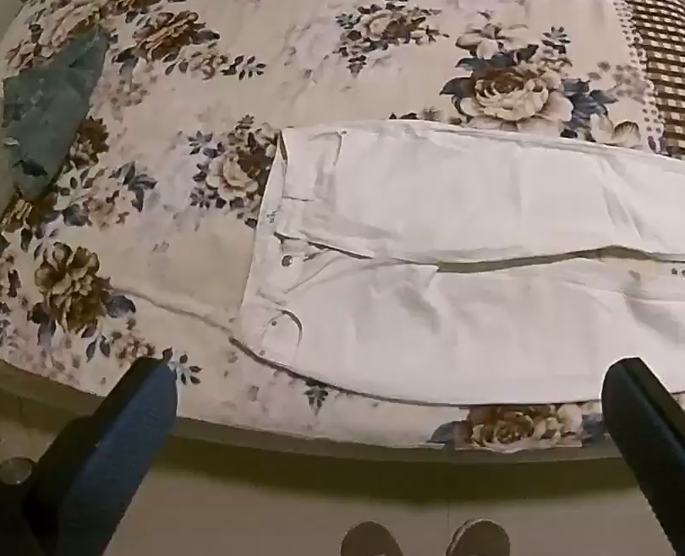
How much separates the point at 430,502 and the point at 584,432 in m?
0.506

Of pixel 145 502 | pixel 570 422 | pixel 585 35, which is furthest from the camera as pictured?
pixel 145 502

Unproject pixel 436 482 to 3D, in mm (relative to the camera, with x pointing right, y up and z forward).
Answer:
(197, -453, 1066)

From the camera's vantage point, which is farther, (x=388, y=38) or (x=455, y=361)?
(x=388, y=38)

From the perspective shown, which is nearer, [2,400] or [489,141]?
[489,141]

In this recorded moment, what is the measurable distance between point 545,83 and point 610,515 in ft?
3.093

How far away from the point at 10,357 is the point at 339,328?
2.092 feet

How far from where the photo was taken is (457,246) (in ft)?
2.419

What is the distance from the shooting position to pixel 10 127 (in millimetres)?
905

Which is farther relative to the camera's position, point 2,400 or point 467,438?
point 2,400

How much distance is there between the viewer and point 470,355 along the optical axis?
2.314 feet

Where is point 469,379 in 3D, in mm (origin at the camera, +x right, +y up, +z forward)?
(174, -144, 698)

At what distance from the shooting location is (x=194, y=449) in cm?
116.2

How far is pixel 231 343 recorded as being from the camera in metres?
0.777

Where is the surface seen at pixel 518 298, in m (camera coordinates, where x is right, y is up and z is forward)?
(0.250, -0.033, 0.710)

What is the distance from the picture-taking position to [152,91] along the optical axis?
0.928 metres

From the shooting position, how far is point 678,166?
27.78 inches

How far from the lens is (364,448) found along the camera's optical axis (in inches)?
30.01

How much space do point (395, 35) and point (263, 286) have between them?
1.734 feet

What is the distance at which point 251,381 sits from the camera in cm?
76.0

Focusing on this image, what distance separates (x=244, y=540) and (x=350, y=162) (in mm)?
877

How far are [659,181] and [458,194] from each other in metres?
0.334

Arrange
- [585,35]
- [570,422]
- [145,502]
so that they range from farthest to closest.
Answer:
1. [145,502]
2. [585,35]
3. [570,422]
